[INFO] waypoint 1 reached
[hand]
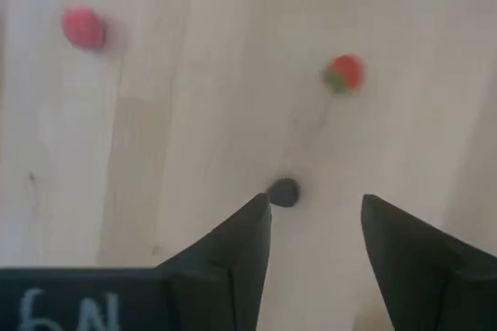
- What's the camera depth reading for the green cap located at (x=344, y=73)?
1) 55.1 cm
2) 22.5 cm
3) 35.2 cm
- 2
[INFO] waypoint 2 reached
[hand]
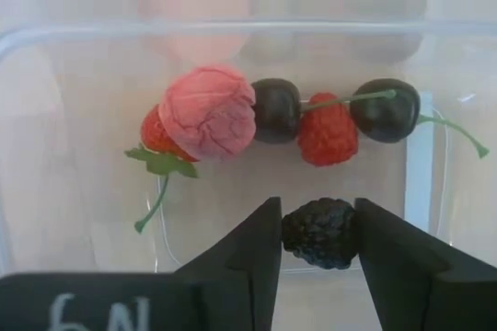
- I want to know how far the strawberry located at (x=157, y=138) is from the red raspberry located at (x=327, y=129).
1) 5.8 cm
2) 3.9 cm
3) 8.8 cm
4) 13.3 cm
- 1
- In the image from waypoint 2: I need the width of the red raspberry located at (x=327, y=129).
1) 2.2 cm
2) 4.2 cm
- 1
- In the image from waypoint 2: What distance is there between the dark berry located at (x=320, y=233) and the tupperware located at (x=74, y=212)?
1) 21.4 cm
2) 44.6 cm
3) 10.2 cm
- 3
